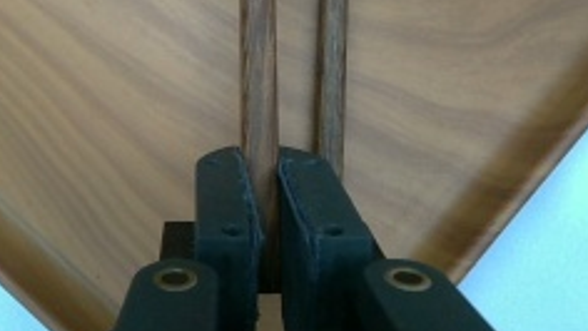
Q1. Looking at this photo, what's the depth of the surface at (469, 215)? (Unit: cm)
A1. around 12.8 cm

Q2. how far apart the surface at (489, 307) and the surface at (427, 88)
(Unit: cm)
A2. around 5.3 cm

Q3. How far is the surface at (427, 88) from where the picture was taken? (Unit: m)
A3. around 0.132 m

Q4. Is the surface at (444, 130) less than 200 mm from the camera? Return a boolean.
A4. true

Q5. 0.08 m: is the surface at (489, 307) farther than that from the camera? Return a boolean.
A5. true

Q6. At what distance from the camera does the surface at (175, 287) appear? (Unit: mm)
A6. around 67 mm

